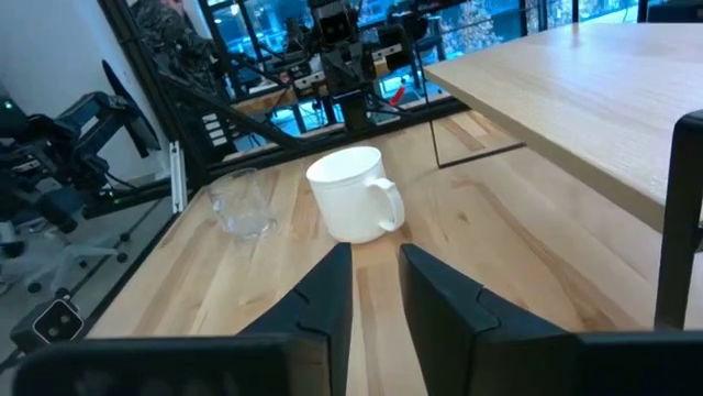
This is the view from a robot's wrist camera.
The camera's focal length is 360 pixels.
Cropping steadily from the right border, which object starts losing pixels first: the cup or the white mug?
the white mug

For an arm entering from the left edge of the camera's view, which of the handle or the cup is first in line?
the cup

